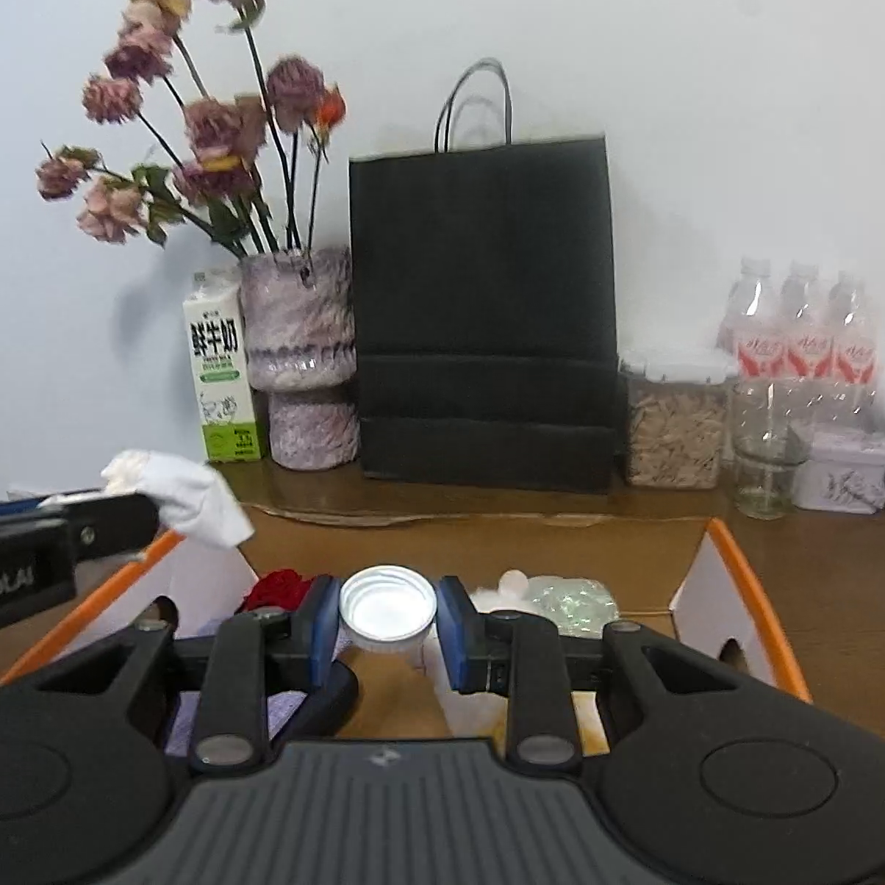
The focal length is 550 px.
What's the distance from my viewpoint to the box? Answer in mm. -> approximately 218 millimetres
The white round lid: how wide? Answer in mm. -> approximately 22 millimetres
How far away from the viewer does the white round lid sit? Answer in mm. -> approximately 120 millimetres
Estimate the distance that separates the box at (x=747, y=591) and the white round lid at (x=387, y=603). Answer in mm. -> approximately 202 millimetres
